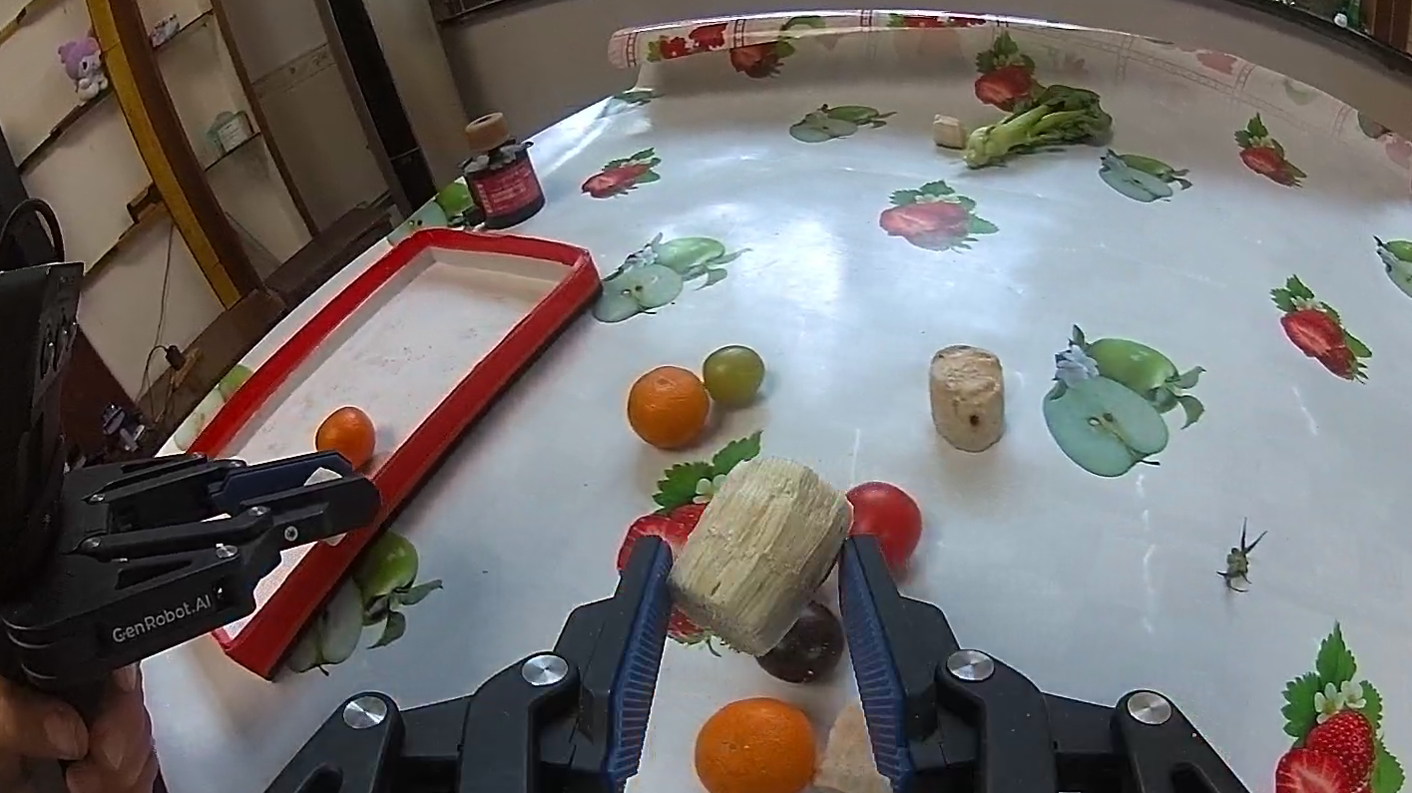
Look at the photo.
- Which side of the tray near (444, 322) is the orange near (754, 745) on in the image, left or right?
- right
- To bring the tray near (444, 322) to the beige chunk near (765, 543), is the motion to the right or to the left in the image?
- right
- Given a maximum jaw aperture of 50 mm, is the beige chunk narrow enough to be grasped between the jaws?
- yep
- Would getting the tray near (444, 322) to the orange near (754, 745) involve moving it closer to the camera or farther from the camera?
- closer
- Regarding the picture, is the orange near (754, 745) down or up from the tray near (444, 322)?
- down
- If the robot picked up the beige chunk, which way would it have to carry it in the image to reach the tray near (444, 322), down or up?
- up
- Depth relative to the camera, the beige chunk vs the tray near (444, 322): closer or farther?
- closer
